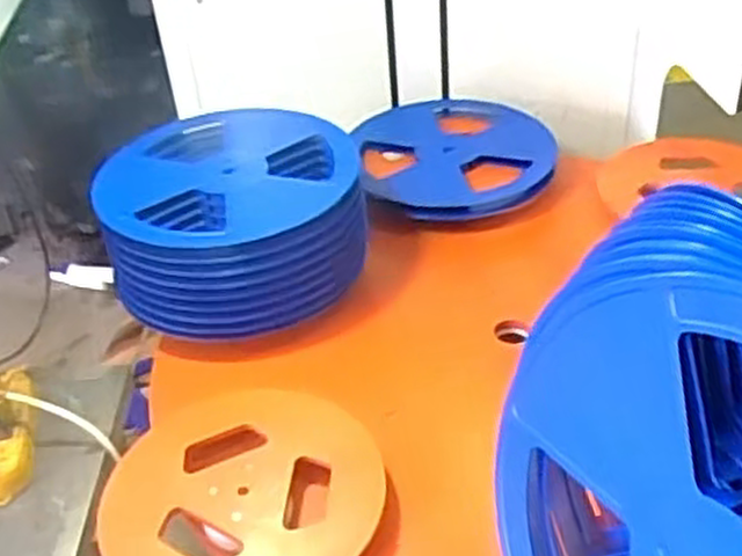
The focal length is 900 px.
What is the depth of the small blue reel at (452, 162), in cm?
135.5
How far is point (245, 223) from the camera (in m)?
1.067
